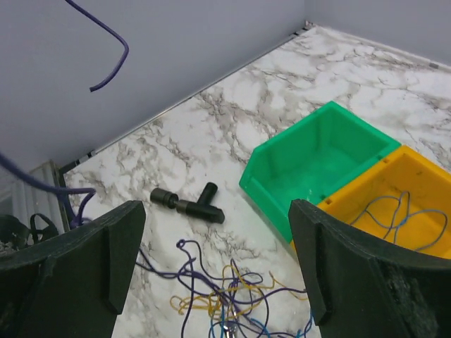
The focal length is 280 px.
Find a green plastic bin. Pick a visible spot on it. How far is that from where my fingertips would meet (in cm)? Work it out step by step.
Where the fingertips would meet: at (216, 207), depth ≈ 14.9 cm
Green plastic bin: at (323, 151), depth ≈ 45.1 cm
Forward = object depth - fingertip depth = 45.1 - 14.9 = 30.2 cm
Right of the fingertips ≈ 16.2 cm
Down from the fingertips ≈ -5.0 cm
Straight-line distance = √(forward² + right² + down²) = √(30.2² + 16.2² + (-5.0)²) = 34.6 cm
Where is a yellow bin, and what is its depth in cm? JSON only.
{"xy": [404, 184], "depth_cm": 34.9}
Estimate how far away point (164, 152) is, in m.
0.548
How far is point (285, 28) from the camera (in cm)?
73.6
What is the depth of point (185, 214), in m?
0.436
